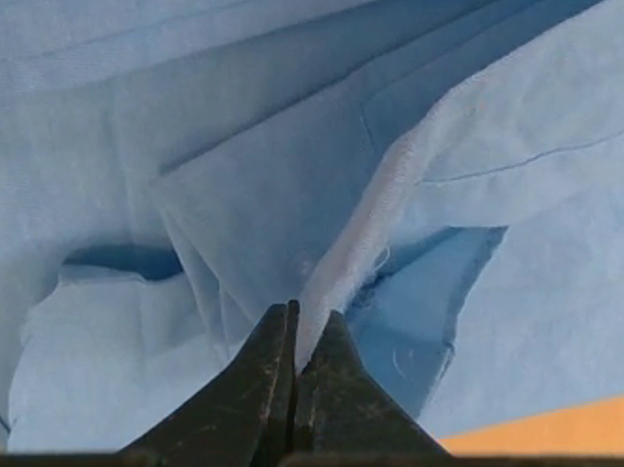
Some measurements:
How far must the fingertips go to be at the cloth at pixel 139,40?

7.2 centimeters

